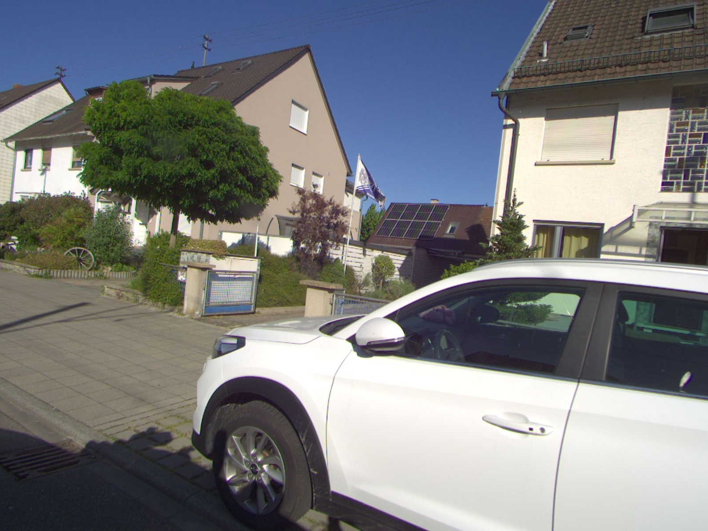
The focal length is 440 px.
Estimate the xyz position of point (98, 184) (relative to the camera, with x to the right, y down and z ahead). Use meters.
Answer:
(-5.32, -1.63, 9.23)

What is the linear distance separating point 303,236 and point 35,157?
71.5ft

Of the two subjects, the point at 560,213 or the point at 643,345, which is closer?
the point at 643,345

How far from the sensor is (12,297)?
28.9ft

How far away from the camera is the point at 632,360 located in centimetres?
164

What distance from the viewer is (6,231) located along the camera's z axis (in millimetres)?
17949

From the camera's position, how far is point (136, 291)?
9.48m

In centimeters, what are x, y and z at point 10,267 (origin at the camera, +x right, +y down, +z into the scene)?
(-984, 5, 1266)

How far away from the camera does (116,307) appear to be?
8.67 meters

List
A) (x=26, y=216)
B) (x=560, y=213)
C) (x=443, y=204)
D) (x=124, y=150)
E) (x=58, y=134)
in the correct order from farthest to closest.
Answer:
(x=443, y=204) > (x=58, y=134) > (x=26, y=216) > (x=560, y=213) > (x=124, y=150)

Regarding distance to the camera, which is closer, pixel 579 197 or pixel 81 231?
pixel 579 197

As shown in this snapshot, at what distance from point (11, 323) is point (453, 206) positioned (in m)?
26.5

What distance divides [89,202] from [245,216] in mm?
12453

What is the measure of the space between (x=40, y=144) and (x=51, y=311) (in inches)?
879

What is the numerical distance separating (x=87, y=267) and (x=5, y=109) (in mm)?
28497

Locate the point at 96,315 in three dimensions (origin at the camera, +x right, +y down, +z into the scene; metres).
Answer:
(-4.58, 0.85, 7.83)

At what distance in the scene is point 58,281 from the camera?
12.1 m

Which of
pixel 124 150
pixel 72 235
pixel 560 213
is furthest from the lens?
pixel 72 235

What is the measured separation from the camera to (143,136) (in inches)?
346

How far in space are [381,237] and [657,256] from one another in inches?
824

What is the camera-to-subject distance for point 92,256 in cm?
1373

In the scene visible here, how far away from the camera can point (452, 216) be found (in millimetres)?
29046

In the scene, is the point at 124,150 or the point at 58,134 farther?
the point at 58,134
